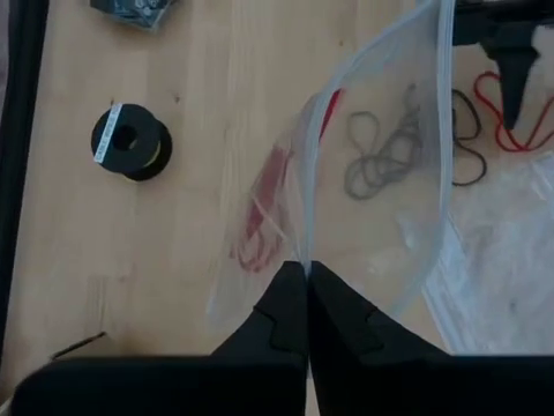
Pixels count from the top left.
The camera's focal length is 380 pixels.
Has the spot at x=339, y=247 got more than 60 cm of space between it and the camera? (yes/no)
no
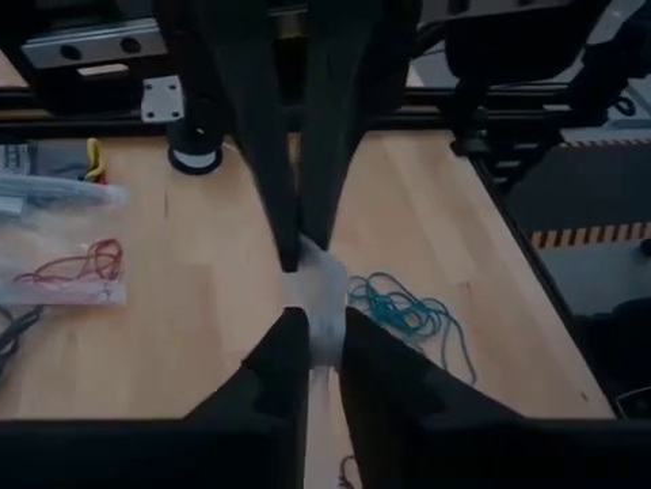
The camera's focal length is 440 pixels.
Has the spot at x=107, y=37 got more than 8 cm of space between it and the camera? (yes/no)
yes
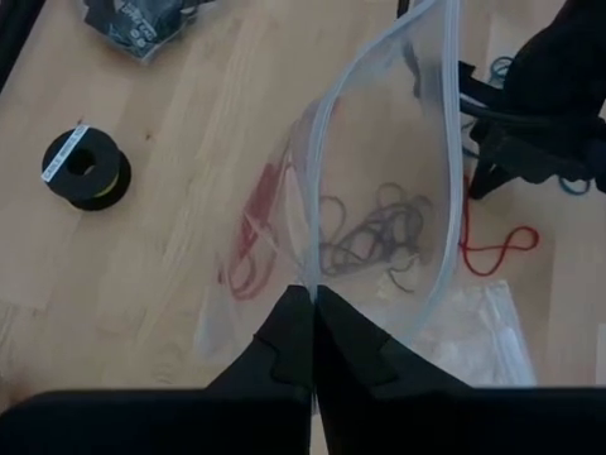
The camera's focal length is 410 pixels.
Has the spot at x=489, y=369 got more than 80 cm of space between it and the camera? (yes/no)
no
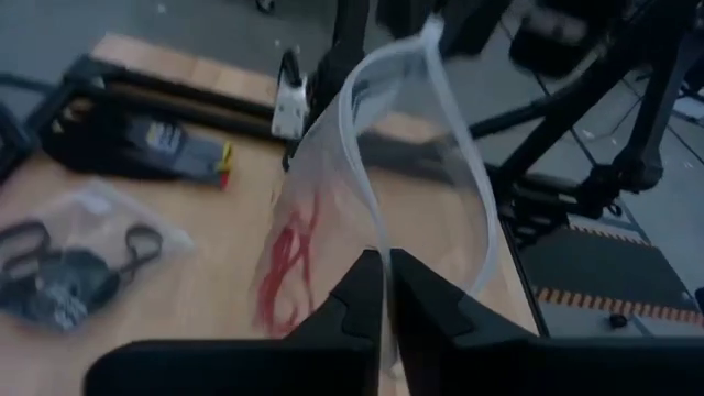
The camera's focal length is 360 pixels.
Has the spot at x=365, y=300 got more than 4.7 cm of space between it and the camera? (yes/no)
yes
